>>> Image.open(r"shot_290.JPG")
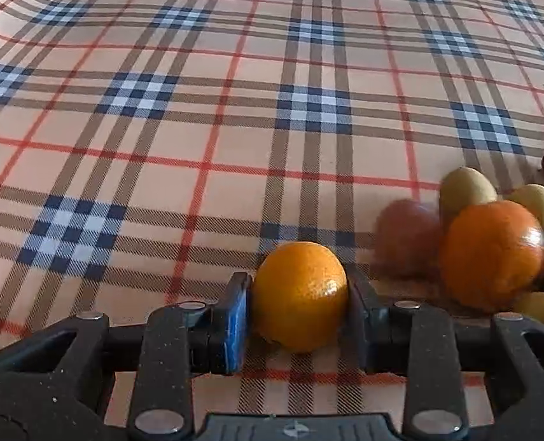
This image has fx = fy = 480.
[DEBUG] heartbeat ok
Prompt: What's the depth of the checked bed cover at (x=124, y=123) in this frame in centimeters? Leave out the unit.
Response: 24

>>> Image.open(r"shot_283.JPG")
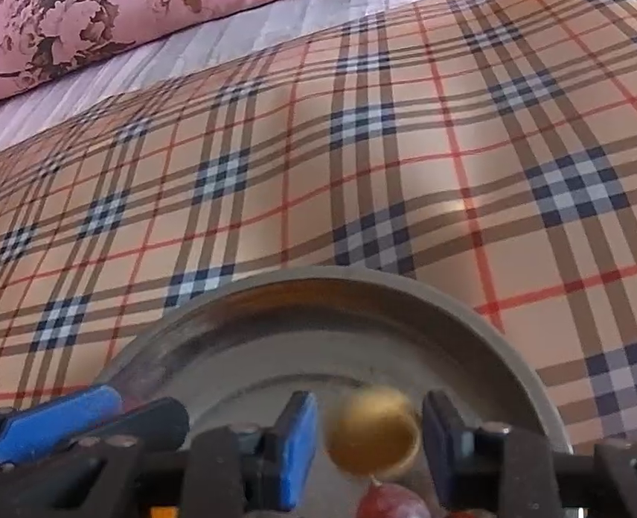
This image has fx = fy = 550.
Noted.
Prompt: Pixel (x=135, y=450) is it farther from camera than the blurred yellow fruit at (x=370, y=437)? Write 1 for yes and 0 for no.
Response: 0

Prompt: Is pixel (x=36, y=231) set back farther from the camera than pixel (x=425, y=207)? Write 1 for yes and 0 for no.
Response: 1

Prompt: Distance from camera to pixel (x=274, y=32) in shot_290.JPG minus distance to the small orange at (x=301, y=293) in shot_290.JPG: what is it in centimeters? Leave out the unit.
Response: 17

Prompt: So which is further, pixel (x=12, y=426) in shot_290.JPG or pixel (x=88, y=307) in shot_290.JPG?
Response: pixel (x=88, y=307) in shot_290.JPG

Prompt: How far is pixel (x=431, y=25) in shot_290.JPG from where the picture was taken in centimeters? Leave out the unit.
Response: 33

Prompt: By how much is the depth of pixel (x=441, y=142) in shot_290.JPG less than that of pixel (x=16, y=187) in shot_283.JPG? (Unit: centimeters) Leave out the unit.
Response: 24

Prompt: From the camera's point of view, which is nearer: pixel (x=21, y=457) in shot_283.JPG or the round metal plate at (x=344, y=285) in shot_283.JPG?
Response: pixel (x=21, y=457) in shot_283.JPG

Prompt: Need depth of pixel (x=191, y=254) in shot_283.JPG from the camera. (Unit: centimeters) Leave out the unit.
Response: 32

